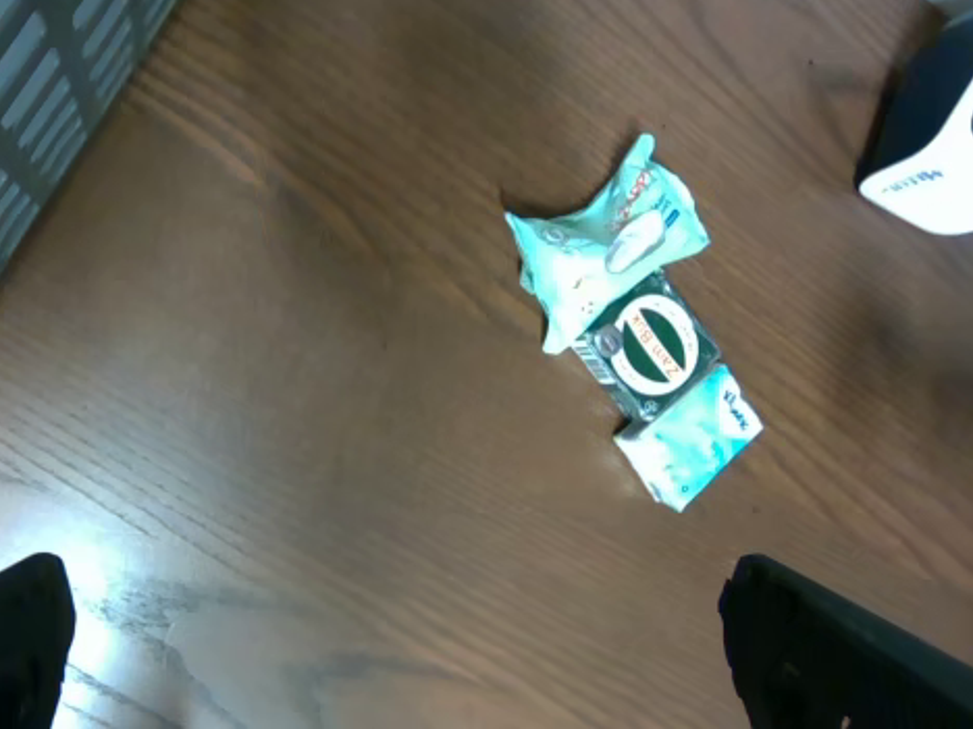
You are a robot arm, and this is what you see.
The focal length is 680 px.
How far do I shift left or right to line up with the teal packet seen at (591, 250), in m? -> Should be 0.103 m right.
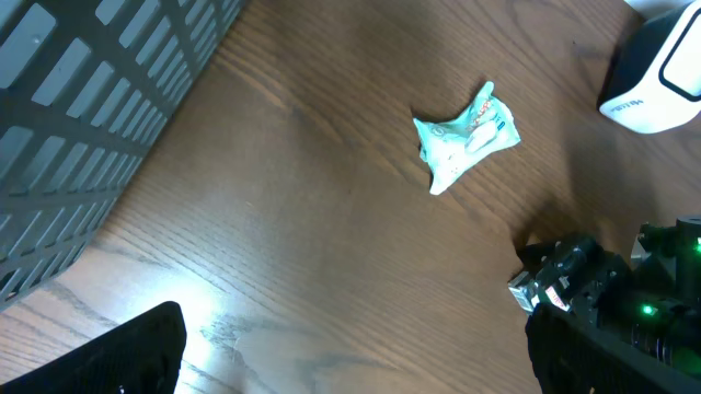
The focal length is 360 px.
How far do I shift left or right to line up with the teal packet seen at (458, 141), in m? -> Should be 0.103 m right.
